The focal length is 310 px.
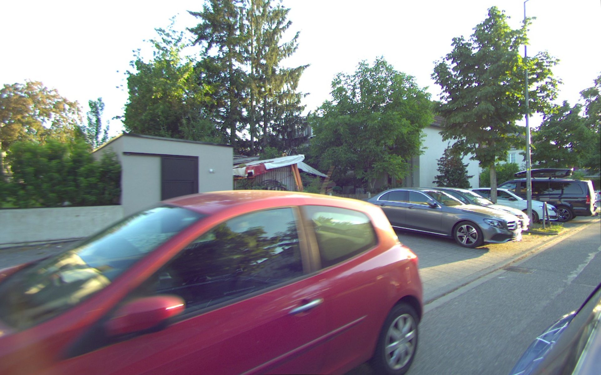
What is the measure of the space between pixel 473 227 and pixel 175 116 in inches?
705

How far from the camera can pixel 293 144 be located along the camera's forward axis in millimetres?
28325

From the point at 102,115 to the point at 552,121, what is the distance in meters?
27.0

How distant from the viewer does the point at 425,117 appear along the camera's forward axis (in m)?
20.9

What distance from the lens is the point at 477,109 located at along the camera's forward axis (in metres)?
11.2

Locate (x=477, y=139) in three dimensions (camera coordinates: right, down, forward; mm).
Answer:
(6963, -1656, 11938)

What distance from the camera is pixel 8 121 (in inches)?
1645

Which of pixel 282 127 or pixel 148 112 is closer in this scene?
pixel 148 112

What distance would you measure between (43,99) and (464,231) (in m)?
55.4

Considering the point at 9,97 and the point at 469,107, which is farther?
the point at 9,97

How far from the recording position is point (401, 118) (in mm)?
18598

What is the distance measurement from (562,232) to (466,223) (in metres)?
5.07

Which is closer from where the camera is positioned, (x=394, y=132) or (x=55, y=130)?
(x=394, y=132)

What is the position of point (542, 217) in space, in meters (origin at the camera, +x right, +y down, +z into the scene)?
(10.14, 1.34, 12.81)

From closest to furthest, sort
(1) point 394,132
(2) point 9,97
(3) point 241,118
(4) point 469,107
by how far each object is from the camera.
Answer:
(4) point 469,107
(1) point 394,132
(3) point 241,118
(2) point 9,97

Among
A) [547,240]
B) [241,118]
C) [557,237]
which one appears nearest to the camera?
[547,240]

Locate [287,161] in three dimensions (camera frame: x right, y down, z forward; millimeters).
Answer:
(-398, -1012, 14447)

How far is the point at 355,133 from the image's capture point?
18123 mm

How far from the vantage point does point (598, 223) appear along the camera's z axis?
13080 millimetres

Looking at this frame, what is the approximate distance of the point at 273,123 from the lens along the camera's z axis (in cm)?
2772

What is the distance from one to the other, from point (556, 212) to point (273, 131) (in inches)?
856

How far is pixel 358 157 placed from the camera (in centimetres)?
1783

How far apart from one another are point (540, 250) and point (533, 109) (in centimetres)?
615
